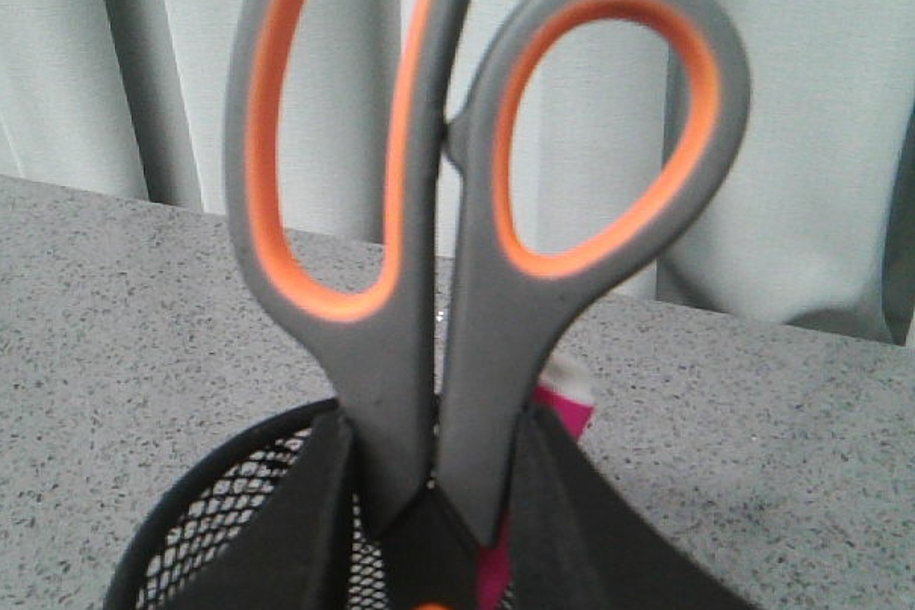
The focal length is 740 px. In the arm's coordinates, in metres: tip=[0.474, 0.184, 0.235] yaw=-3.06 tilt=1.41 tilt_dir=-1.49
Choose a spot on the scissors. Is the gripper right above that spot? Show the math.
Scissors: pixel (489, 306)
Spot straight below the gripper: (441, 468)
Gap right in the picture ≈ 0.007 m
Gap up in the picture ≈ -0.003 m
Picture right, in the arm's axes = (cos(yaw), sin(yaw)) = (cos(-3.06), sin(-3.06)) = (-0.997, -0.082)
Picture up, in the arm's axes = (-sin(yaw), cos(yaw)) = (0.082, -0.997)
Move = gap right · picture right + gap up · picture up = 0.007 · (-0.997, -0.082) + (-0.003) · (0.082, -0.997) = (-0.007, 0.002) m
New position = tip + move = (0.474, 0.184) + (-0.007, 0.002) = (0.467, 0.186) m
Distance to move = √((-0.007)² + 0.002²) = 0.007 m
Lined up (within 0.02 m)? 0.007 < 0.02, so yes
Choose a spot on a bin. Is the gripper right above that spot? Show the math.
Bin: pixel (203, 525)
Spot straight below the gripper: (441, 468)
Gap right in the picture ≈ -0.044 m
Gap up in the picture ≈ 0.013 m, after correcting for the viewing angle (in raw pixels, the point is below the landing spot)
Picture right, in the arm's axes = (cos(yaw), sin(yaw)) = (cos(-3.06), sin(-3.06)) = (-0.997, -0.082)
Picture up, in the arm's axes = (-sin(yaw), cos(yaw)) = (0.082, -0.997)
Move = gap right · picture right + gap up · picture up = -0.044 · (-0.997, -0.082) + 0.013 · (0.082, -0.997) = (0.045, -0.009) m
New position = tip + move = (0.474, 0.184) + (0.045, -0.009) = (0.519, 0.175) m
Distance to move = √(0.045² + (-0.009)²) = 0.046 m
Lined up (within 0.02 m)? 0.046 ≥ 0.02, so no
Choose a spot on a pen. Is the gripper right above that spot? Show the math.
Pen: pixel (561, 404)
Spot straight below the gripper: (441, 468)
Gap right in the picture ≈ 0.021 m
Gap up in the picture ≈ 0.007 m
Picture right, in the arm's axes = (cos(yaw), sin(yaw)) = (cos(-3.06), sin(-3.06)) = (-0.997, -0.082)
Picture up, in the arm's axes = (-sin(yaw), cos(yaw)) = (0.082, -0.997)
Move = gap right · picture right + gap up · picture up = 0.021 · (-0.997, -0.082) + 0.007 · (0.082, -0.997) = (-0.020, -0.009) m
New position = tip + move = (0.474, 0.184) + (-0.020, -0.009) = (0.454, 0.175) m
Distance to move = √((-0.020)² + (-0.009)²) = 0.022 m
Lined up (within 0.02 m)? 0.022 ≥ 0.02, so no
